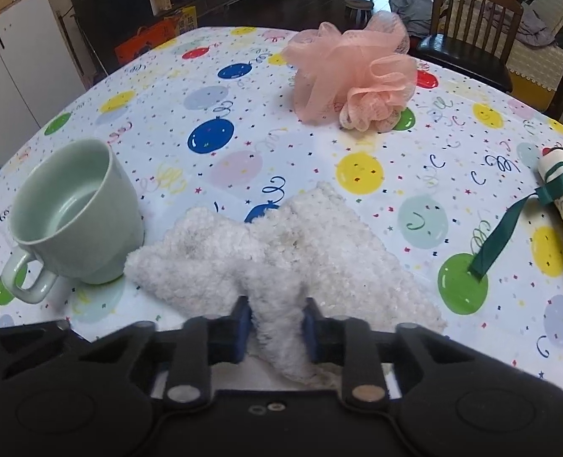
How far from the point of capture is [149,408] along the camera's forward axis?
0.158 feet

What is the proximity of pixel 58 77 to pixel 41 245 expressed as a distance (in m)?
2.041

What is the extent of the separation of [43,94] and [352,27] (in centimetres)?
245.3

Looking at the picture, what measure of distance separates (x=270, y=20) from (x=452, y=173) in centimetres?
285.8

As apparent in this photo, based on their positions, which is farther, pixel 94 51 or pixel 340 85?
pixel 94 51

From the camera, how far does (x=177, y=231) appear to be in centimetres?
20.6

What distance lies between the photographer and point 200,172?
25.9 centimetres

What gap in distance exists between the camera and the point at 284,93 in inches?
12.64

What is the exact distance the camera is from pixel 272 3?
2.768 m

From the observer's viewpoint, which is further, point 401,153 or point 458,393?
point 401,153

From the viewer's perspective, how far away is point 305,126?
285 mm

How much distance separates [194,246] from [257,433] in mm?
151

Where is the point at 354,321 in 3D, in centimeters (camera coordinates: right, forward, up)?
(2.4, 9.7, -3.0)

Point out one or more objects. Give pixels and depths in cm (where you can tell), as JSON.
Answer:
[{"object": "green ribbon", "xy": [556, 187]}, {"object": "worktop", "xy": [209, 96], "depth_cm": 33.0}, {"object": "pink mesh bath puff", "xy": [352, 79]}, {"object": "pale green mug", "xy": [74, 218]}]

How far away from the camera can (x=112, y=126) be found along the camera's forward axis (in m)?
0.317

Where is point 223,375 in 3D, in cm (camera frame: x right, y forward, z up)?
(-3.2, 16.0, -8.2)

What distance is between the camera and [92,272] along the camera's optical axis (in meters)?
0.174

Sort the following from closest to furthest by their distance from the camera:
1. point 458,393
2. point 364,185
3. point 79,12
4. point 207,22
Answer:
1. point 458,393
2. point 364,185
3. point 79,12
4. point 207,22
